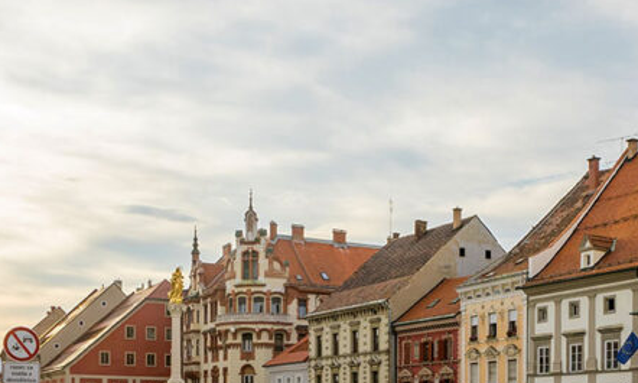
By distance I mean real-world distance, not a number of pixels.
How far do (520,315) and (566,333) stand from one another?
4141mm

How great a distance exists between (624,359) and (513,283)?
45.7 ft

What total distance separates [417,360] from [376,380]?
226 inches

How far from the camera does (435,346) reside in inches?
2809

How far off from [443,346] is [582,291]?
15041 mm

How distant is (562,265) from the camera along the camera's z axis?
196ft

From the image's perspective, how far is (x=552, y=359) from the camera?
59.1 m

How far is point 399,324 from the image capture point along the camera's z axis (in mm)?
75489

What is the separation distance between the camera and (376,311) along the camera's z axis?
78315mm

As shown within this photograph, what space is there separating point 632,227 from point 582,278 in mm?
3582

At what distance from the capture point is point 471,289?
6693 centimetres

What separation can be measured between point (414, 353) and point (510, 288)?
42.2ft

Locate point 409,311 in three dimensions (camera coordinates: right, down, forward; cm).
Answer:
(594, 790, 7627)

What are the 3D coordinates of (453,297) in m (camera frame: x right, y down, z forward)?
(8.55, 6.69, 73.20)

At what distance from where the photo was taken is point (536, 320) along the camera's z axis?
60.5m

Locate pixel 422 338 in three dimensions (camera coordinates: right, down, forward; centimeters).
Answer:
(651, 931, 7298)

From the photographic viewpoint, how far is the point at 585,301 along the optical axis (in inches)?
2243

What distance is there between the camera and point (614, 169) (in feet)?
209
